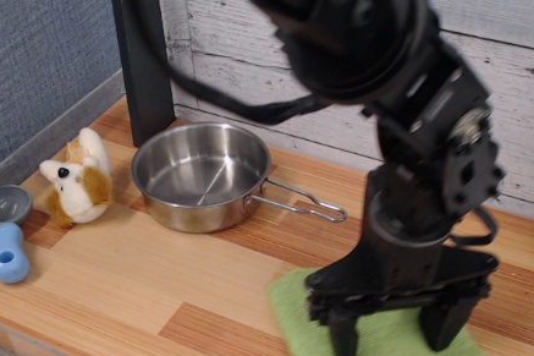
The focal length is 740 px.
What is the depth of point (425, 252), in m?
0.361
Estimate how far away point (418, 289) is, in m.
0.382
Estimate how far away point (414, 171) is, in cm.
32.2
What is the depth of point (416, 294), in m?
0.401
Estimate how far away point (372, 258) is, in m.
0.390
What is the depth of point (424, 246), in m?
0.343
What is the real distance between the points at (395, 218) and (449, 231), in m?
0.026
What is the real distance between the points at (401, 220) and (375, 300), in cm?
6.8
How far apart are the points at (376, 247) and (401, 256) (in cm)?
1.8
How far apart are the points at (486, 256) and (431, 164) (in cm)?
9.0
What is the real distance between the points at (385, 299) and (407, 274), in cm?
3.0
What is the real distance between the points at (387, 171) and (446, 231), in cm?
4.1
